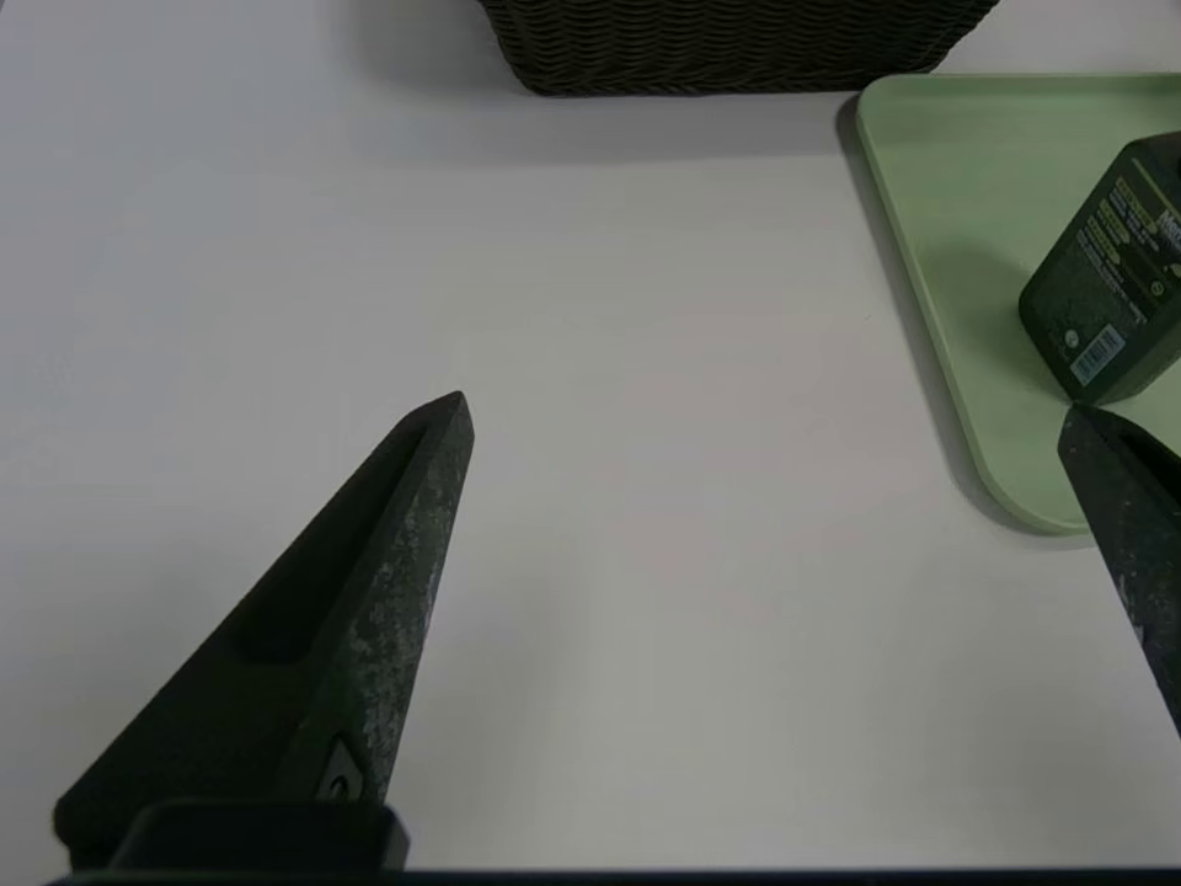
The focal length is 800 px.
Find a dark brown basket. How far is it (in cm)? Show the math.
Position in the image: (586, 47)
Edges: (502, 47), (951, 47)
Size in pixels = 951 - 502 = 449 px
Real size ≈ 23.2 cm
Distance from the camera = focal length * real size / size in pixels = 800 * 23.2 / 449 = 41.3 cm
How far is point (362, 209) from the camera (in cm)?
36.0
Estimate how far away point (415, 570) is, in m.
0.097
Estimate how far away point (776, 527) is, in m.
0.307
